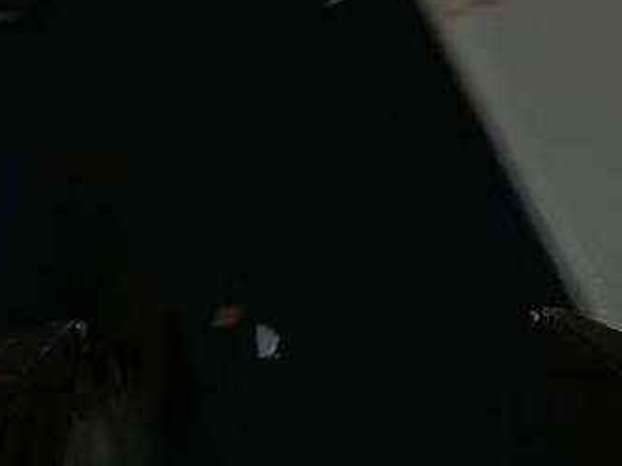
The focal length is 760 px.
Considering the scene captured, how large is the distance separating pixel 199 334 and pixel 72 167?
0.170 m

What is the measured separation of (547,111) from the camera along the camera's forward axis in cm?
61.9

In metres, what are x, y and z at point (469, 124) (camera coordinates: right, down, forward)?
(0.126, -0.087, 0.613)

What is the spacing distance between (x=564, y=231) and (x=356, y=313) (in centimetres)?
17.8

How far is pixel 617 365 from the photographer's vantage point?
9.0 cm

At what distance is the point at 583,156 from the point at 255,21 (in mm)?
284

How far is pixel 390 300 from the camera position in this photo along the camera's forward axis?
60.3 cm

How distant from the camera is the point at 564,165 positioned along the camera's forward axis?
0.619 m

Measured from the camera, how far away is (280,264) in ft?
1.967

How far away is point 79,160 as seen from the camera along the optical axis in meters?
0.596

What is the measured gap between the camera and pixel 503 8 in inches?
24.39

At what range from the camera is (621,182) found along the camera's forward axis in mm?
622

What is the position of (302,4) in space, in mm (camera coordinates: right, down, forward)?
(-7, -184, 607)

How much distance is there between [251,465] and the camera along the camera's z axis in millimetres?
591

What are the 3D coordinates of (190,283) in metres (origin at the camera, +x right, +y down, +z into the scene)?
(-0.097, 0.040, 0.595)
